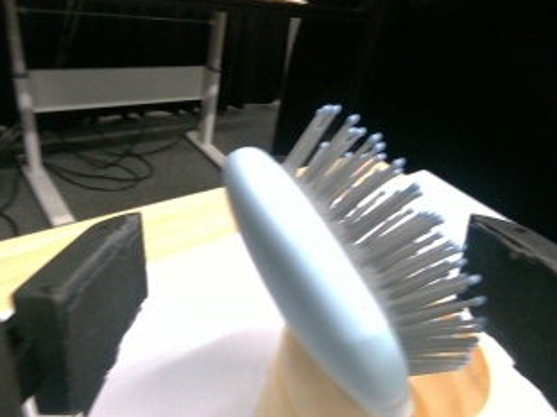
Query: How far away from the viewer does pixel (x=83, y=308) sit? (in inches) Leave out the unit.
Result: 2.6
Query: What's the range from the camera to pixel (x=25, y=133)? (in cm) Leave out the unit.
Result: 128.6
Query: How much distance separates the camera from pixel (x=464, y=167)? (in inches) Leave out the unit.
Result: 50.1
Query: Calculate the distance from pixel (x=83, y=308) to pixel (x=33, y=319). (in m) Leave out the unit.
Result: 0.008
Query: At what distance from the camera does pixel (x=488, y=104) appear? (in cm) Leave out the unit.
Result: 118.2
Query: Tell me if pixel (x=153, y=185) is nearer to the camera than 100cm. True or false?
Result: False
